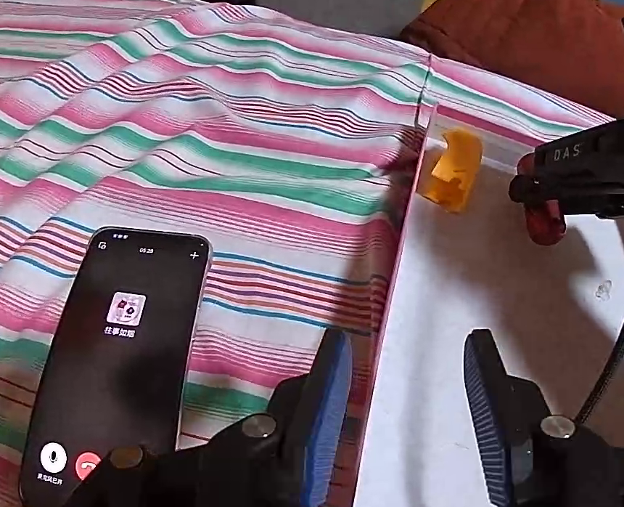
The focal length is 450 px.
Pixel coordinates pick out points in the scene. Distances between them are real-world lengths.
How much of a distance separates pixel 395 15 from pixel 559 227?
0.811 m

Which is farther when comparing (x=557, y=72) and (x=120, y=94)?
(x=557, y=72)

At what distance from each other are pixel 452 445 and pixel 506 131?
238mm

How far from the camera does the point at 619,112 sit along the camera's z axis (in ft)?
1.609

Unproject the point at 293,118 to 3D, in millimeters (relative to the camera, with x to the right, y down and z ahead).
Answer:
(-16, -102, 331)

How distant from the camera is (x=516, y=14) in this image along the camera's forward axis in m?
0.487

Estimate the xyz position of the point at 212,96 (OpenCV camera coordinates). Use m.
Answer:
(-0.084, -0.123, 0.342)

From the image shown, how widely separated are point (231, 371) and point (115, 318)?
0.207 feet

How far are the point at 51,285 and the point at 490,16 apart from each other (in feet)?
1.879

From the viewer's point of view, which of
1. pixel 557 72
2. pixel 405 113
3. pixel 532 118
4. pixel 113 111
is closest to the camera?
pixel 113 111

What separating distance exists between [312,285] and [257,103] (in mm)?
179

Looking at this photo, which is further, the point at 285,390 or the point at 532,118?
the point at 532,118

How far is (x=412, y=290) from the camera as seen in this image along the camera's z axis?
23.3 centimetres

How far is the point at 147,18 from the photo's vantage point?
1.396ft

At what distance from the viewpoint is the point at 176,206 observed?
0.258 meters

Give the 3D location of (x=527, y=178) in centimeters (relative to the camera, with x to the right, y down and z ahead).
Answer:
(13.3, -4.6, 25.2)

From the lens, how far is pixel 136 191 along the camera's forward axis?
0.857ft

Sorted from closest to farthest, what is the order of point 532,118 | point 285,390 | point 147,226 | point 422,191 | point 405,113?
point 285,390 < point 147,226 < point 422,191 < point 405,113 < point 532,118

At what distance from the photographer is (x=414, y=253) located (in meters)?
0.250

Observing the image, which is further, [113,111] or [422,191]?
[113,111]

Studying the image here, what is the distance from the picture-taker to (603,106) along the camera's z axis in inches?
19.31

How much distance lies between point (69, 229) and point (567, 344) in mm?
296

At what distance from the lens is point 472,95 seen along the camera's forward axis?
399mm
